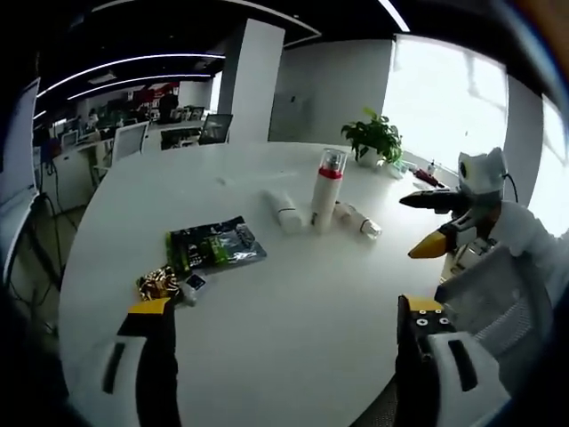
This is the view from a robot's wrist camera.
closer: the spot at pixel x=248, y=73 or the spot at pixel x=300, y=366 = the spot at pixel x=300, y=366
the spot at pixel x=304, y=286 range from camera = 0.26 m
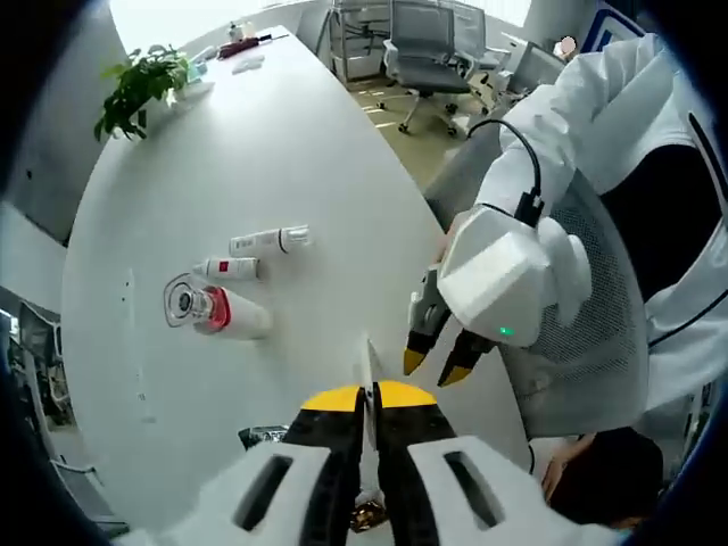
closer: the spot at pixel x=361, y=79 or the spot at pixel x=272, y=187 = the spot at pixel x=272, y=187
the spot at pixel x=352, y=182 range from camera = 0.36 m
